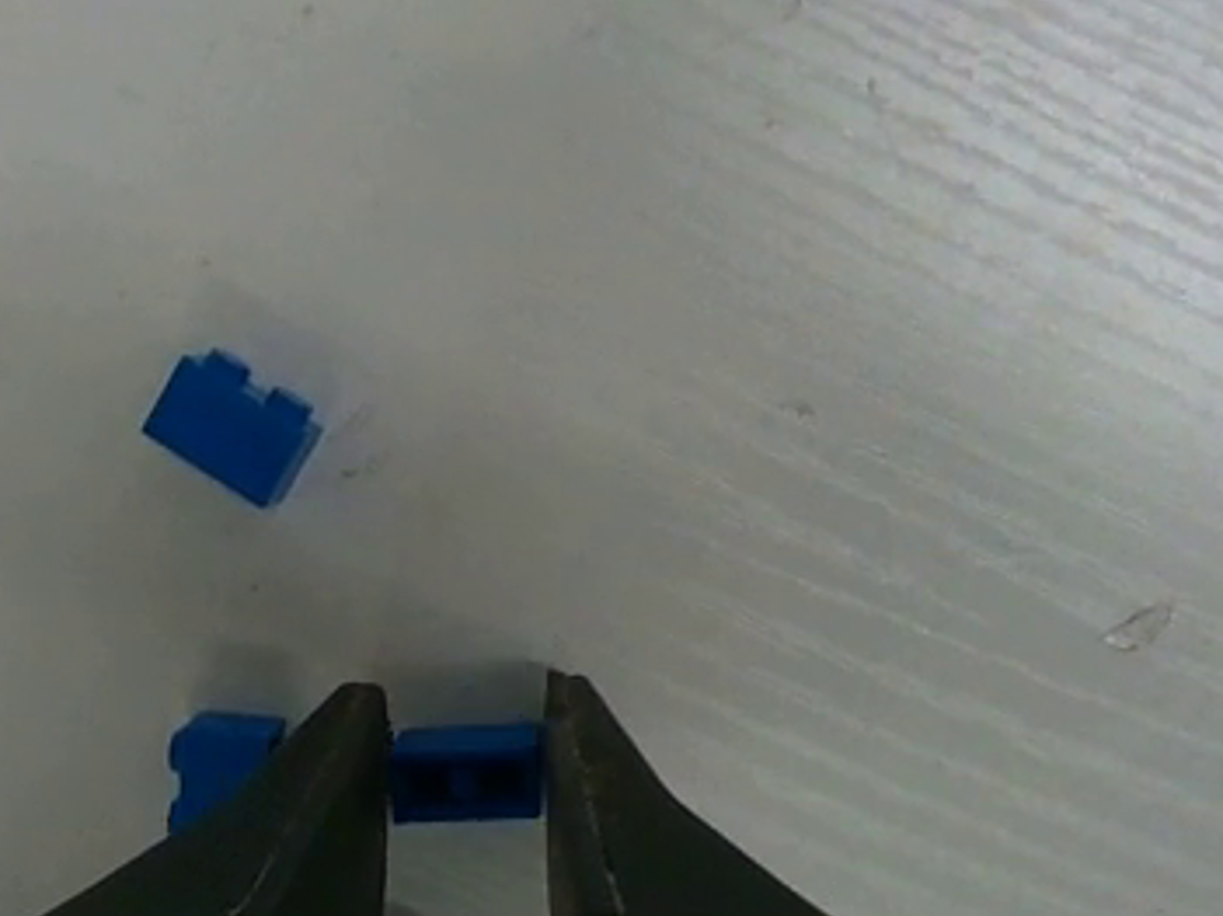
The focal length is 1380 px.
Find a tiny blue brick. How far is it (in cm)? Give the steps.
Pixel: (238, 433)
Opposite edges: (169, 383), (302, 467)
Apparent span = sqrt((302 - 169)^2 + (467 - 383)^2) = 157 px
Physical span: about 1.7 cm
Distance = focal length * physical span / apparent span = 1380 * 1.7 / 157 = 14.9 cm
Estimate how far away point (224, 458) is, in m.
0.148
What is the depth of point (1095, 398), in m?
0.142
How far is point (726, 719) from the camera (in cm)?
15.1
